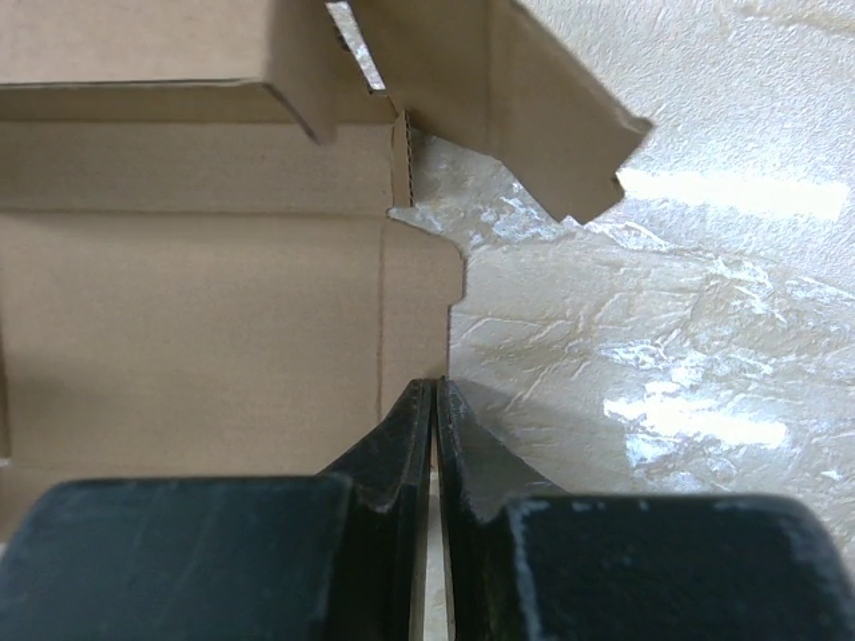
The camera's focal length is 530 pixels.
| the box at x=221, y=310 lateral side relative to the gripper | left |
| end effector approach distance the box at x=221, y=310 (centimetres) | 2.2 |
